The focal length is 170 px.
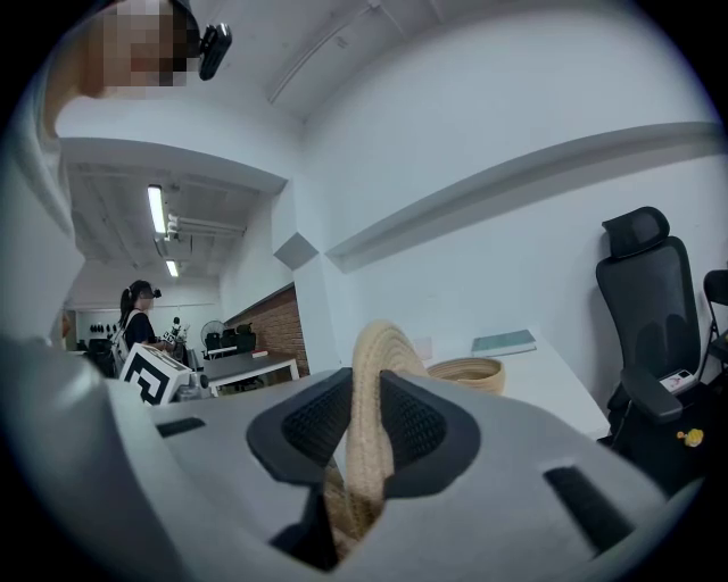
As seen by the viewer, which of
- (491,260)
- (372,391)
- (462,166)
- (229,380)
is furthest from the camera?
(229,380)

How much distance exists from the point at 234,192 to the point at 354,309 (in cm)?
282.4

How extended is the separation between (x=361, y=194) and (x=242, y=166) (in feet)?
2.957

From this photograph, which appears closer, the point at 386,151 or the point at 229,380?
the point at 386,151

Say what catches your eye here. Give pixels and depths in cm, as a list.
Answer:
- woven lid [374,340]: 12.0 cm

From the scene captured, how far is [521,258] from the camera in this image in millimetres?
592

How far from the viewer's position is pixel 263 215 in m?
2.160

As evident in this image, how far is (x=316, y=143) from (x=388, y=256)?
126.9cm

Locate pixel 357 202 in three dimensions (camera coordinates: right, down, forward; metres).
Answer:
(-0.040, -0.486, 0.963)

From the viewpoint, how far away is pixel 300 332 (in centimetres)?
171.6

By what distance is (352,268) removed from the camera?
121.3cm

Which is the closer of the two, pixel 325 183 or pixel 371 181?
pixel 371 181

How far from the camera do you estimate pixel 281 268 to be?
172.1cm

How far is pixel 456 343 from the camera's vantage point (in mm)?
775

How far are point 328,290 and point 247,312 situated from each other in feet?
9.191

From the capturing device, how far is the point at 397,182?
2.615ft

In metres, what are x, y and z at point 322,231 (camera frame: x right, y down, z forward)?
(-0.298, -0.378, 1.169)

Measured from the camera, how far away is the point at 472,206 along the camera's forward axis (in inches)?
28.15
